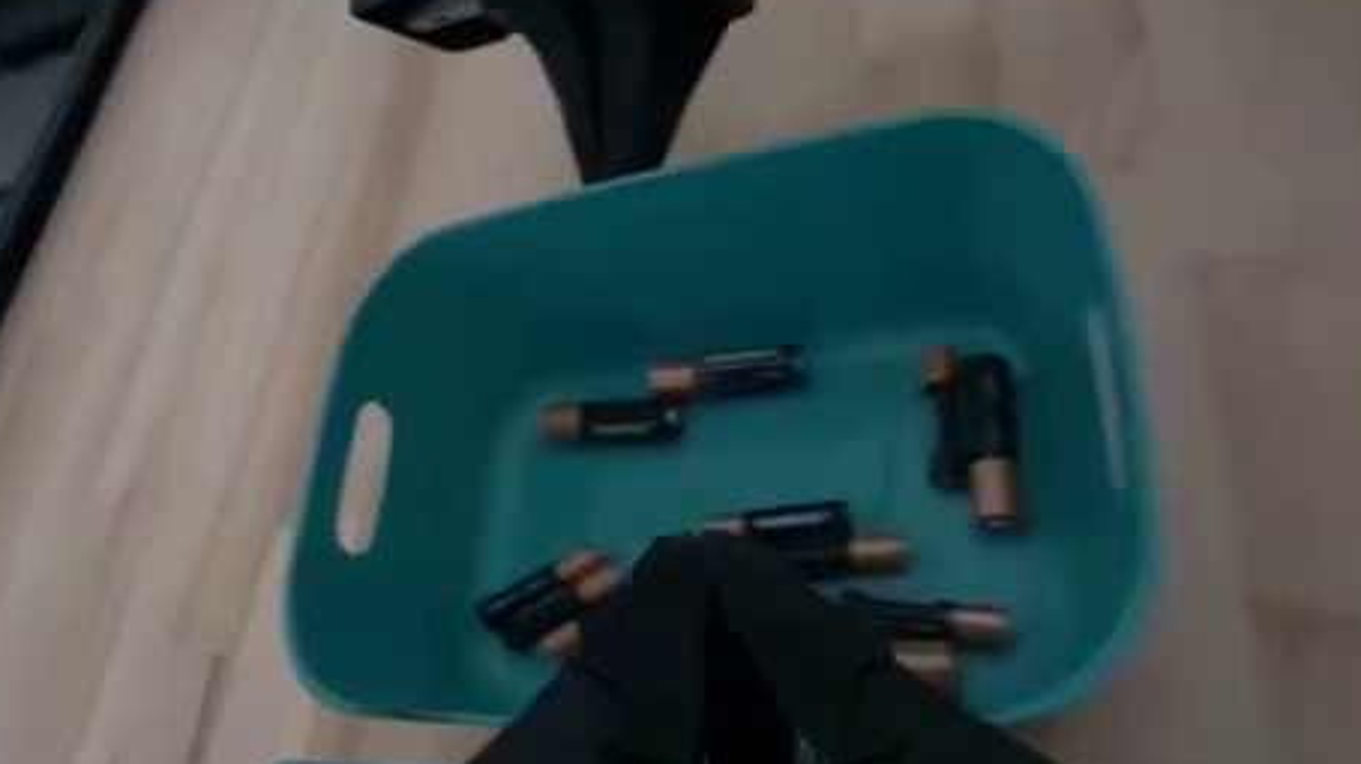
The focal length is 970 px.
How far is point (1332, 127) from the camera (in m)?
0.27
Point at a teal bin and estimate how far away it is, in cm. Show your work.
Position in the image: (873, 241)
Opposite edges: (324, 421), (1142, 417)
Span in pixels = sqrt((1142 - 324)^2 + (421 - 417)^2) = 818 px
Real span ≈ 20.7 cm
Depth = focal length * real span / span in pixels = 970 * 20.7 / 818 = 24.5 cm
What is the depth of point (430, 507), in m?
0.31
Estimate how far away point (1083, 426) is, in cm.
24.1
